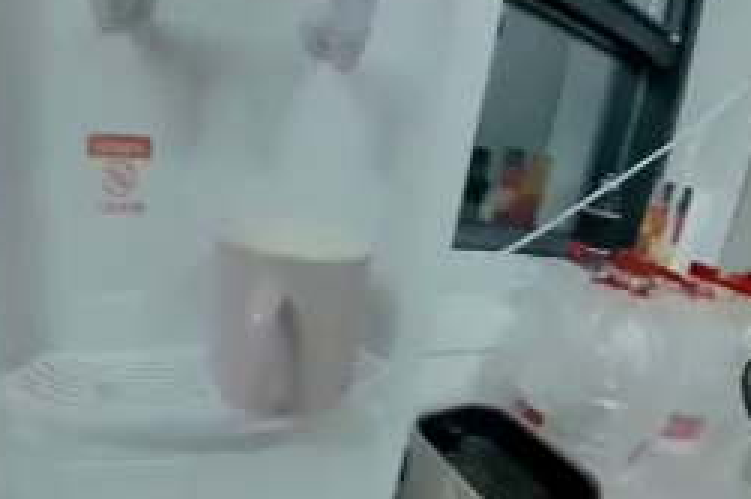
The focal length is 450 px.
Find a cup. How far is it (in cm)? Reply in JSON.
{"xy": [291, 279], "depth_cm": 19.2}
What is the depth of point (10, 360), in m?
0.209
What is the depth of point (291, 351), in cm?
20.4
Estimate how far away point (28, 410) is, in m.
0.211
